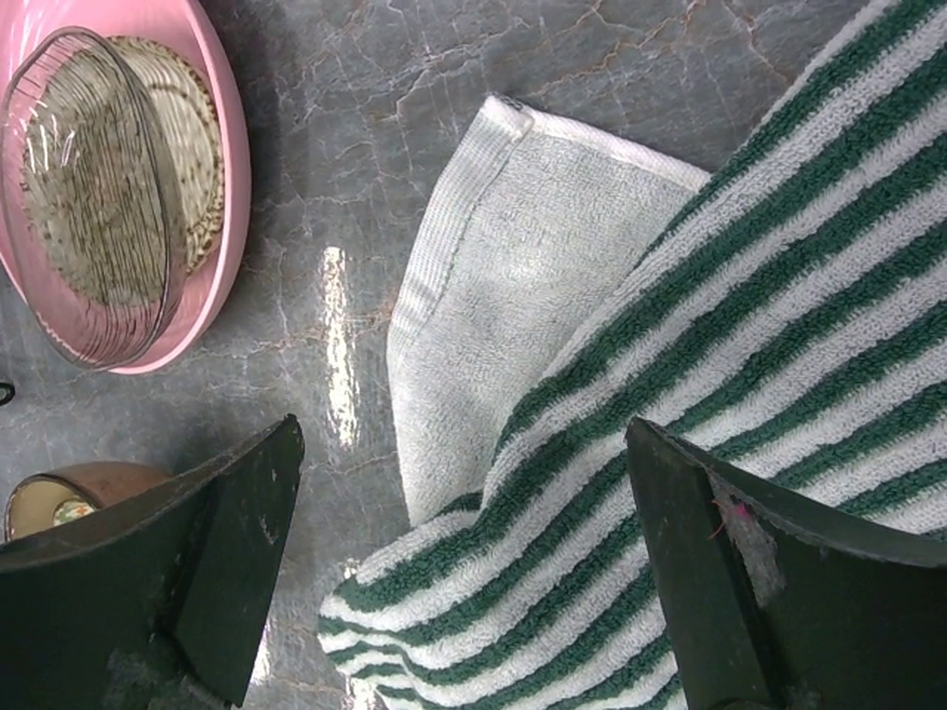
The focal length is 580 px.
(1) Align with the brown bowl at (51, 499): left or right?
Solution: left
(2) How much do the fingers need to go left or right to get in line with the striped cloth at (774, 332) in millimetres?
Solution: right 83mm
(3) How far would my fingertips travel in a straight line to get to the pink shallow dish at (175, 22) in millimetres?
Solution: 219mm
